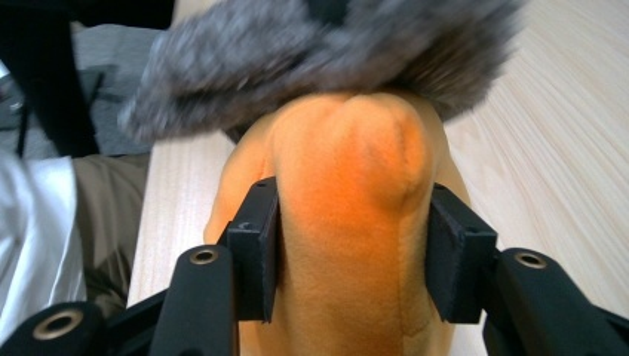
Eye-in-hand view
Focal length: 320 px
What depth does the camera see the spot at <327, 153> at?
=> 0.079 m
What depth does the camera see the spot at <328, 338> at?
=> 0.081 m
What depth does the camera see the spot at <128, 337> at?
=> 0.062 m
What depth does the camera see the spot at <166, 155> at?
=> 0.236 m
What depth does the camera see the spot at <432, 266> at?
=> 0.082 m
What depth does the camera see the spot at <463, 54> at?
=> 0.099 m
